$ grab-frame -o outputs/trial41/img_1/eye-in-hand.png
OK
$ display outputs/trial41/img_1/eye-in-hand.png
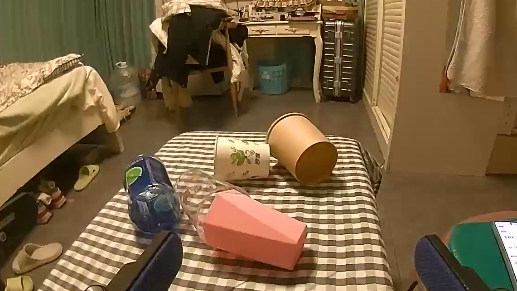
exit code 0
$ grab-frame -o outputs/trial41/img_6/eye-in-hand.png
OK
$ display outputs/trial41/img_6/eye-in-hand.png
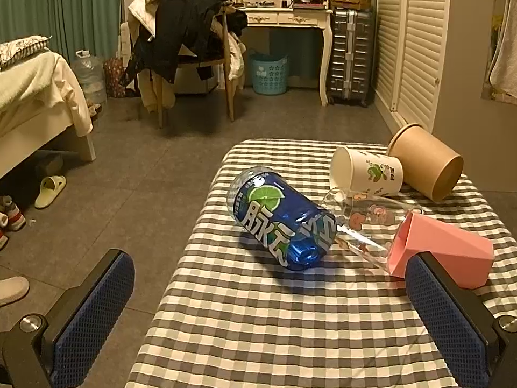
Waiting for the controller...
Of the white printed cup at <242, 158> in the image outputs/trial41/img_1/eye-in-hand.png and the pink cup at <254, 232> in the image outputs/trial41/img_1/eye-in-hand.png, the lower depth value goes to the pink cup.
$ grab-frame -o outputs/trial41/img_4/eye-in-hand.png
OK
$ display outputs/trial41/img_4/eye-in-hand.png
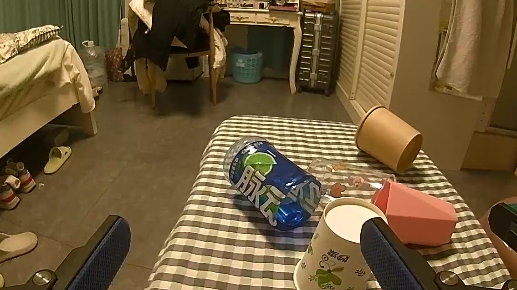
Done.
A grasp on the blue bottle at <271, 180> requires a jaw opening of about 61 millimeters.
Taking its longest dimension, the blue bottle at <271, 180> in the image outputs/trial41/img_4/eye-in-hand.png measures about 125 millimeters.
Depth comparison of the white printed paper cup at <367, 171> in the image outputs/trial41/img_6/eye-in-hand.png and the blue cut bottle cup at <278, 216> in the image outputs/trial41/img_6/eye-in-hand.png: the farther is the white printed paper cup.
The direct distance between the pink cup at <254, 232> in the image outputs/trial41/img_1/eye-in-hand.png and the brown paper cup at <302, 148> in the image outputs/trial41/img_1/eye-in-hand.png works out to 158 millimeters.
